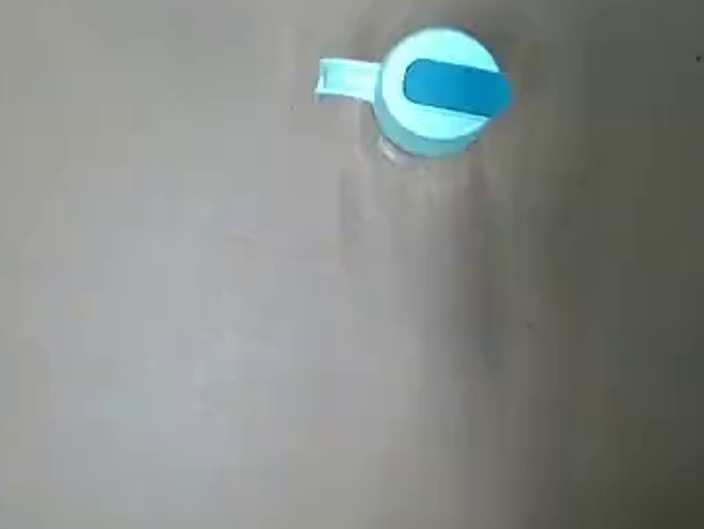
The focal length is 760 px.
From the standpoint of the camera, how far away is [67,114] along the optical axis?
1.929ft

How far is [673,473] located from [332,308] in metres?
0.310

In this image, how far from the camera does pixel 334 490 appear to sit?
622 millimetres

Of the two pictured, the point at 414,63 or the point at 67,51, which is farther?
the point at 67,51

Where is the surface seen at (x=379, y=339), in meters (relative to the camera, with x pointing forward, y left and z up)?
(0.606, -0.022, -0.061)

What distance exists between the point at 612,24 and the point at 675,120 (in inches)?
3.34

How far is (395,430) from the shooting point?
0.615 meters

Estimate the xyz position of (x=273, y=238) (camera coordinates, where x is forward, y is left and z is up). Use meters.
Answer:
(0.598, 0.061, 0.020)

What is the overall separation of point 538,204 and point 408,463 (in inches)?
9.09

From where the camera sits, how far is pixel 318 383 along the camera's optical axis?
0.611 meters

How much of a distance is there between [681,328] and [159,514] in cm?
45.3

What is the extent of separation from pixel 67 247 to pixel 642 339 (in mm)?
460

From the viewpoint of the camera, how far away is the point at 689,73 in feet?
1.904

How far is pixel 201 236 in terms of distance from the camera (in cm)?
59.8

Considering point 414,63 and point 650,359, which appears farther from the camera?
point 650,359

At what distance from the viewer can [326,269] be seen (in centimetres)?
60.0

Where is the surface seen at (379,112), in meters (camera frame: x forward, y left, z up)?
(0.428, -0.015, 0.083)

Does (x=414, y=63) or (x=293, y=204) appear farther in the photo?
(x=293, y=204)

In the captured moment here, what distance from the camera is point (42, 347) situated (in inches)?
24.03

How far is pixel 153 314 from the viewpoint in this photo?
0.606 metres

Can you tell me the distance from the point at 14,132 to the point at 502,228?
0.385 m
